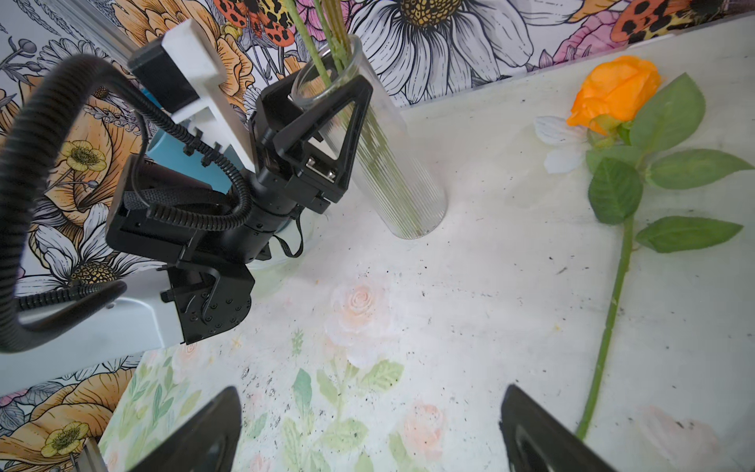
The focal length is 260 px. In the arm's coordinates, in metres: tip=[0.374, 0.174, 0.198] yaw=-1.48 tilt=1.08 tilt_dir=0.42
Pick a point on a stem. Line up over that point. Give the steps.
Stem: pixel (622, 269)
Spot straight below the gripper: (480, 406)
Error right in the picture ≈ 0.133 m
Error up in the picture ≈ 0.093 m
Picture right, in the arm's axes = (cos(yaw), sin(yaw)) = (cos(-1.48), sin(-1.48)) = (0.091, -0.996)
Picture up, in the arm's axes = (-sin(yaw), cos(yaw)) = (0.996, 0.091)
Move = error right × picture right + error up × picture up = 0.133 × (0.091, -0.996) + 0.093 × (0.996, 0.091) = (0.105, -0.124) m
Goal = tip + move = (0.374, 0.174) + (0.105, -0.124) = (0.479, 0.050) m
Length of the move = √(0.105² + (-0.124)²) = 0.162 m
Lined up before the move (within 0.02 m)? 0.162 ≥ 0.02, so no
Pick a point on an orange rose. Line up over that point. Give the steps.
Orange rose: pixel (625, 81)
Spot straight below the gripper: (480, 406)
Error right in the picture ≈ 0.181 m
Error up in the picture ≈ 0.239 m
Picture right, in the arm's axes = (cos(yaw), sin(yaw)) = (cos(-1.48), sin(-1.48)) = (0.091, -0.996)
Picture up, in the arm's axes = (-sin(yaw), cos(yaw)) = (0.996, 0.091)
Move = error right × picture right + error up × picture up = 0.181 × (0.091, -0.996) + 0.239 × (0.996, 0.091) = (0.255, -0.159) m
Goal = tip + move = (0.374, 0.174) + (0.255, -0.159) = (0.629, 0.015) m
Length of the move = √(0.255² + (-0.159)²) = 0.301 m
Lined up before the move (within 0.02 m)? 0.301 ≥ 0.02, so no
